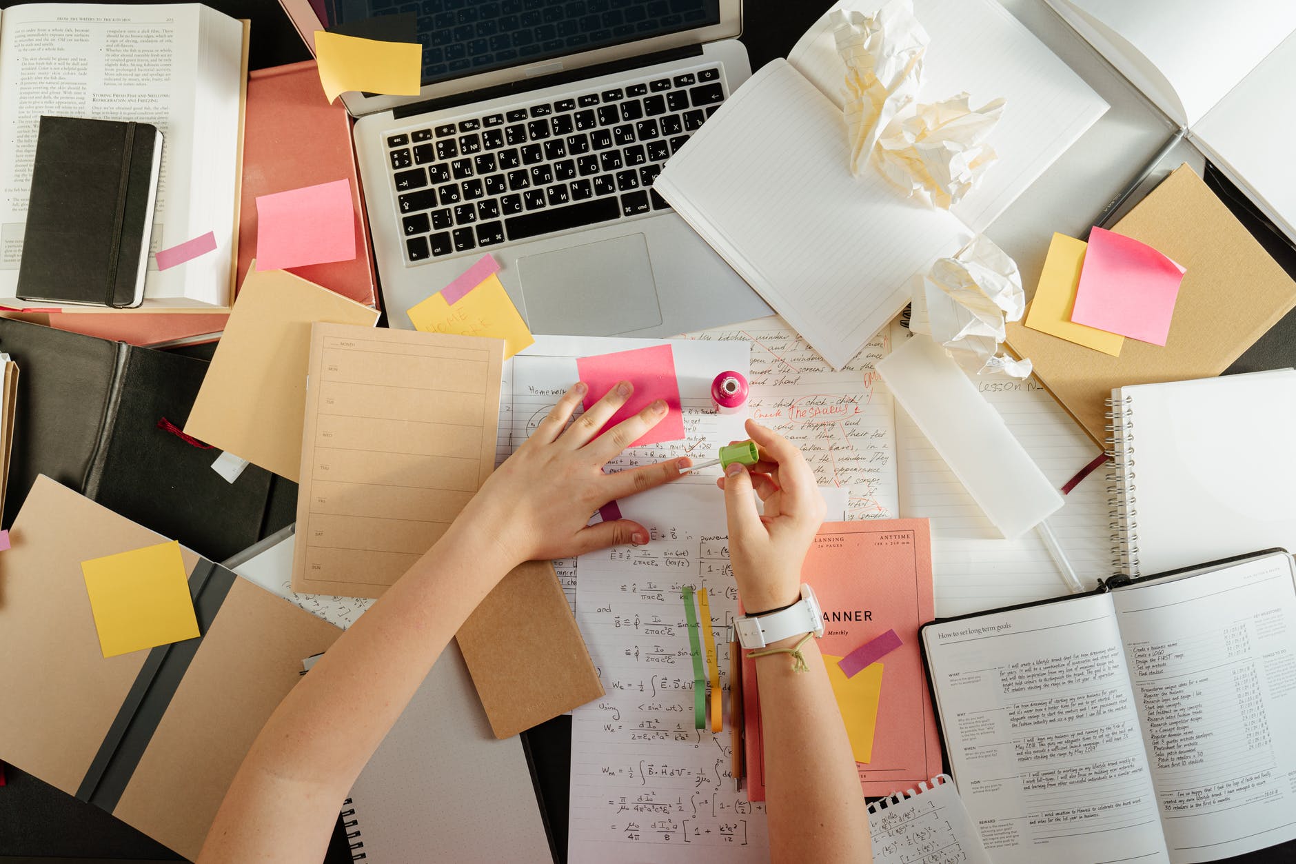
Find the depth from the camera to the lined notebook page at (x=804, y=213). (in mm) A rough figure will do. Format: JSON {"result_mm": 717}
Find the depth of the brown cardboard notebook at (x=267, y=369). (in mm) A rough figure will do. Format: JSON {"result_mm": 749}
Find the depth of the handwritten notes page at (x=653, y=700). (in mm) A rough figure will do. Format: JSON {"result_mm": 711}
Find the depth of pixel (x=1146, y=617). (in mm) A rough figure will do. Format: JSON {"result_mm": 675}
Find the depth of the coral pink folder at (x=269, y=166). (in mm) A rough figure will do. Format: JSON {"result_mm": 761}
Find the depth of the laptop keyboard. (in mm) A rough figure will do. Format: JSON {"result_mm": 739}
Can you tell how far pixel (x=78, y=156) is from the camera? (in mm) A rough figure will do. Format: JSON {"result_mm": 710}
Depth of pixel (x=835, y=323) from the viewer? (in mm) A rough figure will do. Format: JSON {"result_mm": 716}
